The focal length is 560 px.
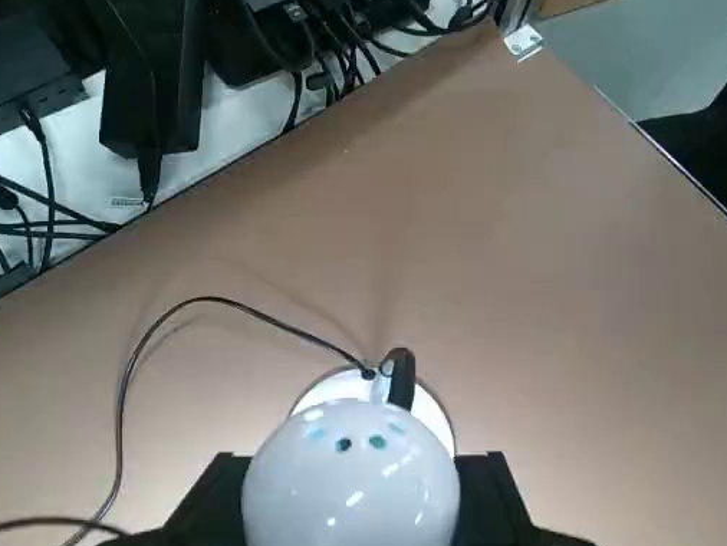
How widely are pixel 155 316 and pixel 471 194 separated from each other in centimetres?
31.7

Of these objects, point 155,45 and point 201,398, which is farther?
point 155,45

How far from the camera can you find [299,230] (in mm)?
525

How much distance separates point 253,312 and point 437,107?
29.6cm

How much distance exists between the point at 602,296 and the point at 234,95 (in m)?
0.424

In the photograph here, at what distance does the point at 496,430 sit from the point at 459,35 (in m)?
0.444

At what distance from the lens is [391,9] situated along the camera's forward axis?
2.018 feet

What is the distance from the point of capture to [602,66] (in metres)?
1.617

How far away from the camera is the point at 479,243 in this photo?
536 mm

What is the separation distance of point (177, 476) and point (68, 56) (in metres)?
0.421

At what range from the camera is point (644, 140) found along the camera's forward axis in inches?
23.95

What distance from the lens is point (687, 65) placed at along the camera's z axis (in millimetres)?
1652

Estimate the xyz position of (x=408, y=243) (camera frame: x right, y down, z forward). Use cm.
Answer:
(4.4, -2.8, 53.0)

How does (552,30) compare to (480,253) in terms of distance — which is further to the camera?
(552,30)

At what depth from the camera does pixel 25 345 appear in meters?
0.462

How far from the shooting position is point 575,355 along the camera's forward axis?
0.498 metres

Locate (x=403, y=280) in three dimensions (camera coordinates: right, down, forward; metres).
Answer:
(0.037, 0.008, 0.513)

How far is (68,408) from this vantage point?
1.458ft

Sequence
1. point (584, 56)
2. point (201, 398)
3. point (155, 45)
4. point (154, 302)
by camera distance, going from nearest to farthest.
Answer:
point (201, 398)
point (154, 302)
point (155, 45)
point (584, 56)

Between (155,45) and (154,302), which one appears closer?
(154,302)

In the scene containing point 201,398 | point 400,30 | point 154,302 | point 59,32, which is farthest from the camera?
point 400,30

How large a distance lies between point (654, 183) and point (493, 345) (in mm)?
271

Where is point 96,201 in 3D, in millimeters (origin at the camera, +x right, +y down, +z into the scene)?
(-244, -65, 526)
